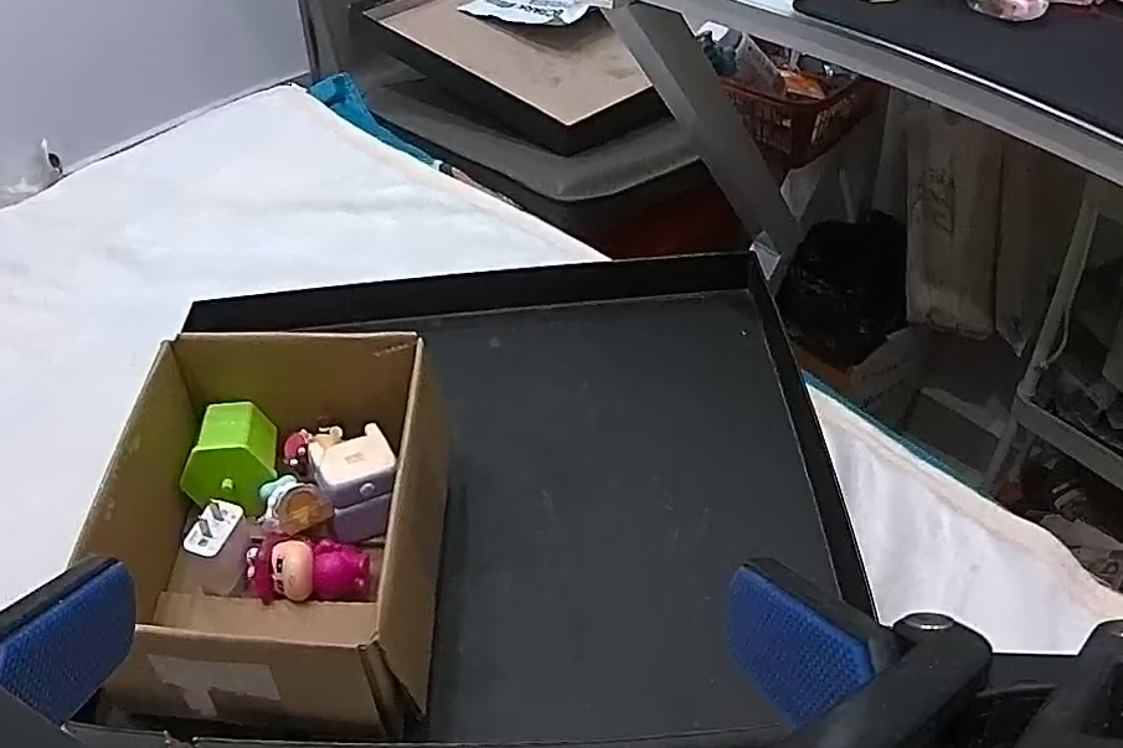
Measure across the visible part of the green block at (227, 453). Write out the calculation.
True size ≈ 4.8 cm
Edge pixels: (193, 445), (277, 466)
Apparent size = √((277 − 193)² + (466 − 445)²) = 87 px
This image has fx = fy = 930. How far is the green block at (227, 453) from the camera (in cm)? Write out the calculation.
Depth = focal length × true size / apparent size = 930 × 4.8 / 87 = 51.3 cm
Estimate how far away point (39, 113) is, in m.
1.725
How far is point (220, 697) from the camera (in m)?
0.396
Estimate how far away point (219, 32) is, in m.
1.879
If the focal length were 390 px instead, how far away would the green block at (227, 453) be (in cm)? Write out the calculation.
Depth = focal length × true size / apparent size = 390 × 4.8 / 87 = 21.5 cm
